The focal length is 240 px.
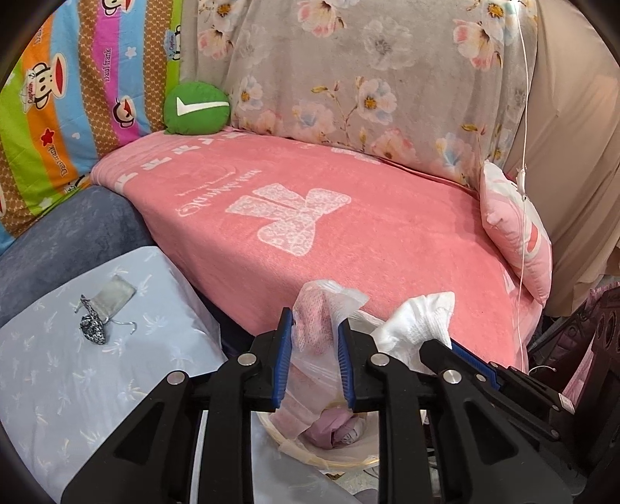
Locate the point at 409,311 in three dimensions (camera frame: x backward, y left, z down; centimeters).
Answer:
(-14.1, -6.0, 3.7)

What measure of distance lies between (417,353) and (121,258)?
548mm

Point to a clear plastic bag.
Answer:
(310, 349)

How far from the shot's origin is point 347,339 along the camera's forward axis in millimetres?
87

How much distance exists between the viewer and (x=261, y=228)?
17.58 inches

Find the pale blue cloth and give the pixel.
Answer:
(58, 368)

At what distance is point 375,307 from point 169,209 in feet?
1.59

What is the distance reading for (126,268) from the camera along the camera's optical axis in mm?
370

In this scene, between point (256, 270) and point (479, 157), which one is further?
point (479, 157)

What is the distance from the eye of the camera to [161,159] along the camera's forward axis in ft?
2.21

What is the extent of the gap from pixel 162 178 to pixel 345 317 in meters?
0.70

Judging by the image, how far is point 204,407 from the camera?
0.204 feet

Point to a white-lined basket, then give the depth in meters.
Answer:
(329, 458), 0.288 meters

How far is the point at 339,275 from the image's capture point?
39.3 cm

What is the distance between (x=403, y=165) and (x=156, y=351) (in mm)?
942

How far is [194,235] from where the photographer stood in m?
0.45

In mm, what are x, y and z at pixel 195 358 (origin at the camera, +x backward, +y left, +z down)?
(-282, 169, 148)

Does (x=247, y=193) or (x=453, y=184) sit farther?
(x=453, y=184)

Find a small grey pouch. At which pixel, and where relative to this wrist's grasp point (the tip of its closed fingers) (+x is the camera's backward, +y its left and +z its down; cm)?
(116, 291), offset (-19.2, 36.6, 3.5)

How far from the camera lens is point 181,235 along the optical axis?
1.565 feet
